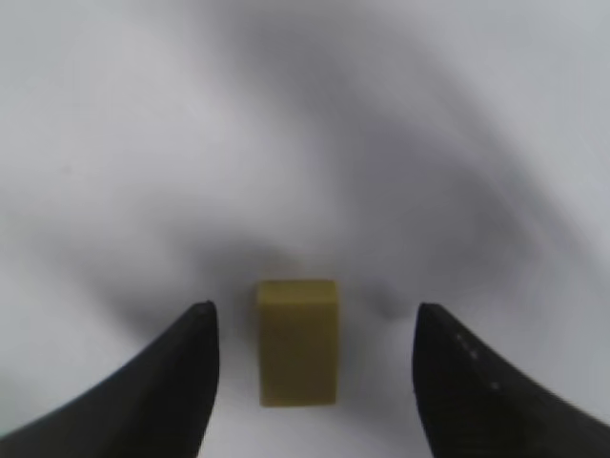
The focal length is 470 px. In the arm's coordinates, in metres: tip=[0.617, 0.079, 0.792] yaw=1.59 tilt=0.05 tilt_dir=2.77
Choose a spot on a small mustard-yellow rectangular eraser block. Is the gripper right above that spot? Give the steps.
Small mustard-yellow rectangular eraser block: at (297, 356)
Where the gripper would land: (313, 331)
Error right in the image ≈ -0.004 m
Error up in the image ≈ -0.008 m
Image right, in the arm's axes = (cos(yaw), sin(yaw)) = (cos(1.59), sin(1.59)) = (-0.019, 1.000)
Image up, in the arm's axes = (-sin(yaw), cos(yaw)) = (-1.000, -0.019)
Move = error right × image right + error up × image up = -0.004 × (-0.019, 1.000) + (-0.008) × (-1.000, -0.019) = (0.008, -0.004) m
Target = tip + move = (0.617, 0.079) + (0.008, -0.004) = (0.625, 0.075) m
Distance to move = √(0.008² + (-0.004)²) = 0.009 m
Lined up (within 0.02 m)? 0.009 < 0.02, so yes
